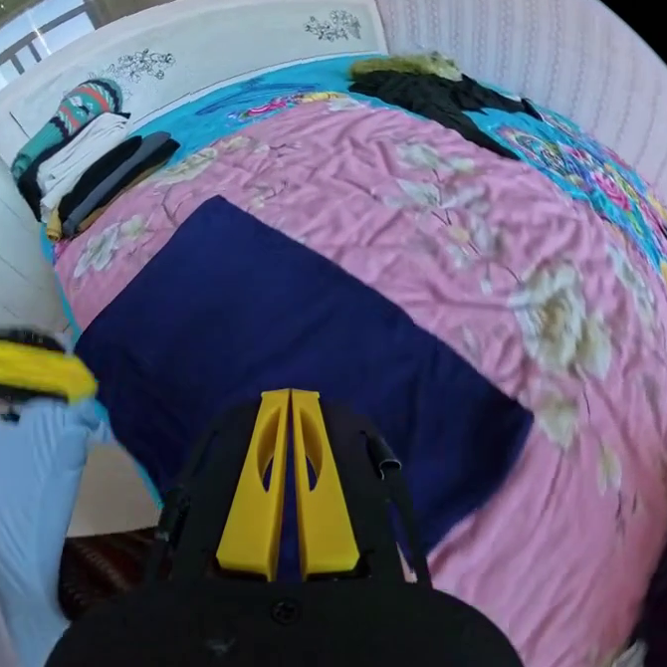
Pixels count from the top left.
<question>Need the farther of pixel x=438, y=488 and pixel x=115, y=409 from the camera.</question>
<answer>pixel x=115, y=409</answer>
<question>Need the farther of pixel x=223, y=268 and pixel x=471, y=359 from the camera.</question>
<answer>pixel x=223, y=268</answer>
<question>Need the farther of pixel x=449, y=384 and pixel x=349, y=192 from the camera.</question>
<answer>pixel x=349, y=192</answer>
<question>What distance is pixel x=207, y=598 from the camera at?</question>
<answer>33 millimetres</answer>
<question>Using depth, how far is pixel x=471, y=359 from pixel x=223, y=268?</question>
<answer>288 millimetres</answer>
